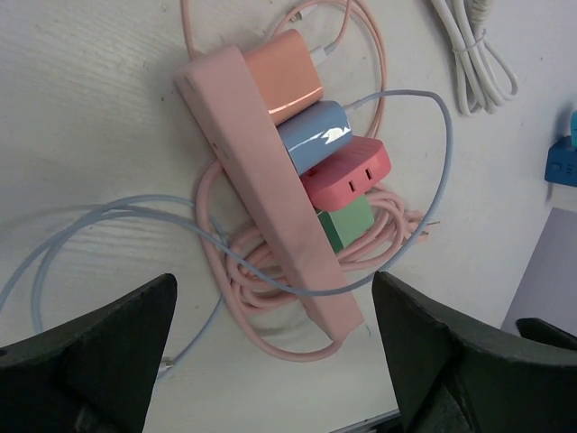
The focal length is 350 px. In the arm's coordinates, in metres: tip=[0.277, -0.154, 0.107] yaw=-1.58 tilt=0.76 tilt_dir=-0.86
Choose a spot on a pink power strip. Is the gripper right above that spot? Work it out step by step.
Pink power strip: pixel (217, 86)
Where the gripper would land: (190, 213)
Gap right in the picture ≈ 0.002 m
Gap up in the picture ≈ 0.075 m
Picture right, in the arm's axes = (cos(yaw), sin(yaw)) = (cos(-1.58), sin(-1.58)) = (-0.009, -1.000)
Picture up, in the arm's axes = (-sin(yaw), cos(yaw)) = (1.000, -0.009)
Move = gap right * picture right + gap up * picture up = 0.002 * (-0.009, -1.000) + 0.075 * (1.000, -0.009) = (0.075, -0.003) m
Target = tip + move = (0.277, -0.154) + (0.075, -0.003) = (0.352, -0.157) m
Length of the move = sqrt(0.075^2 + (-0.003)^2) = 0.075 m
Lined up (within 0.02 m)? 0.075 >= 0.02, so no
